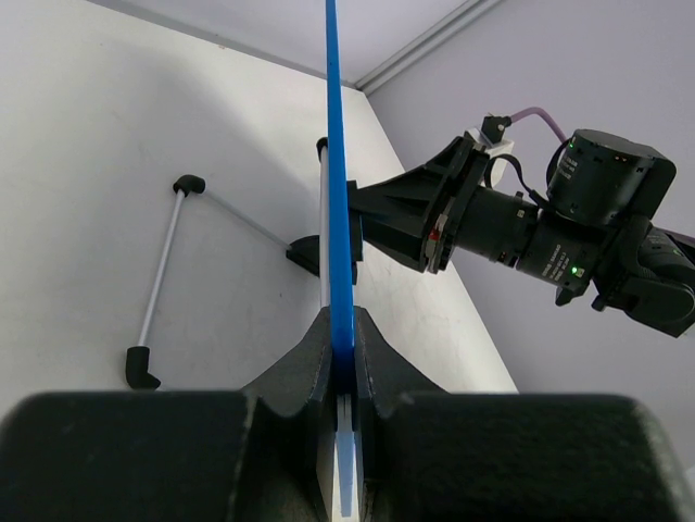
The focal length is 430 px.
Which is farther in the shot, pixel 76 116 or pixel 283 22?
pixel 283 22

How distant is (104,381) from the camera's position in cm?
20.1

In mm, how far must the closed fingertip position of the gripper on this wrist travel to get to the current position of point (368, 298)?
312

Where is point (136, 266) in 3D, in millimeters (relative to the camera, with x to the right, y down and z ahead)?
(-121, 0, 240)

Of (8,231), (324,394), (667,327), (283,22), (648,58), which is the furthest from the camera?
(648,58)

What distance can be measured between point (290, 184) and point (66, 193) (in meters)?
0.221

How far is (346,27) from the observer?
611mm

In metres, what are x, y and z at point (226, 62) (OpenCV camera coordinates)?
(-0.123, -0.203, 0.419)

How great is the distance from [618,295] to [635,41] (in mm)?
550

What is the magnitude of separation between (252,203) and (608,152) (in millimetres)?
269

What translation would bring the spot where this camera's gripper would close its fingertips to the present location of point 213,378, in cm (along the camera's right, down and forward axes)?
(-7.9, 4.9, 10.2)

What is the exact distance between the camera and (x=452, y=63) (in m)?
0.761

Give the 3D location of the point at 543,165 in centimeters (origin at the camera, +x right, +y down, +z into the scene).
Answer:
(34.1, -18.0, 74.7)

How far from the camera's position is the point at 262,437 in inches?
1.67

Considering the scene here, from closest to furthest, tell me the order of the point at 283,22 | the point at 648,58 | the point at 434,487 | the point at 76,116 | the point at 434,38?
1. the point at 434,487
2. the point at 76,116
3. the point at 283,22
4. the point at 648,58
5. the point at 434,38

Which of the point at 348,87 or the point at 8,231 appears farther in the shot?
the point at 348,87

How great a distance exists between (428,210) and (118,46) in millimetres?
257

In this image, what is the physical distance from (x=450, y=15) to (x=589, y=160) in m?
0.557

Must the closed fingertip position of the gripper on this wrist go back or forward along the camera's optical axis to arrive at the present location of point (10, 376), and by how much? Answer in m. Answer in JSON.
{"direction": "forward", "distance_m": 0.022}

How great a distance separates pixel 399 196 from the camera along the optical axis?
0.359 meters

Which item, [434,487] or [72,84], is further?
[72,84]

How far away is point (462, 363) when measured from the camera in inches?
24.00

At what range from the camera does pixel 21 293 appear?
0.615ft

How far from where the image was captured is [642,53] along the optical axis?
0.654 m

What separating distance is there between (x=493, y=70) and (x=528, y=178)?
0.653ft

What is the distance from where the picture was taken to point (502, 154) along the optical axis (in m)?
0.392

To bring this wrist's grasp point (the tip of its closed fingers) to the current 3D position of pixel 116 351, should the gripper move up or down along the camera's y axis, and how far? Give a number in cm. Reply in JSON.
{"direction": "down", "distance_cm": 2.5}
